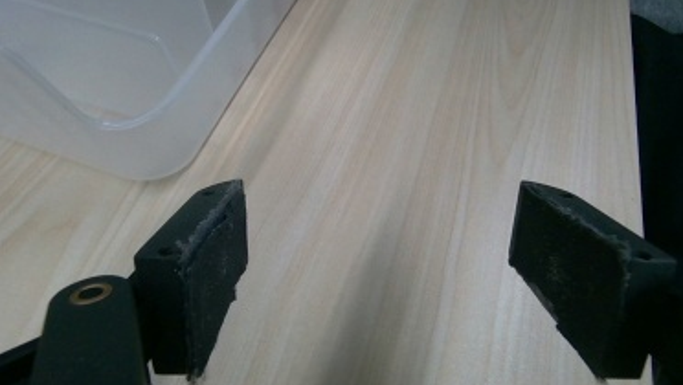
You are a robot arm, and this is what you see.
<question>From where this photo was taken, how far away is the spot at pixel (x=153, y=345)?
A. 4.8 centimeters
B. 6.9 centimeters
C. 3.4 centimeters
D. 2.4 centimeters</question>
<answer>B</answer>
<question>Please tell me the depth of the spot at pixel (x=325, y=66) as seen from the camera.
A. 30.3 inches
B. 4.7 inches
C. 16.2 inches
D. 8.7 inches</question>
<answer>D</answer>
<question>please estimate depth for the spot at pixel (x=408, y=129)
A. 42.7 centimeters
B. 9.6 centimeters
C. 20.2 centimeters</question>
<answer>C</answer>
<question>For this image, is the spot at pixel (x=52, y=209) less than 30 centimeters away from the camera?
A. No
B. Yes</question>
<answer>B</answer>
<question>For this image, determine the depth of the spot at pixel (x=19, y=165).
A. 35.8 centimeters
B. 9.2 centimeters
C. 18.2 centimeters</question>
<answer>C</answer>
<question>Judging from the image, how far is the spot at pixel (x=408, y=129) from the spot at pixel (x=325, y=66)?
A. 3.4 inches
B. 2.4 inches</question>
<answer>B</answer>
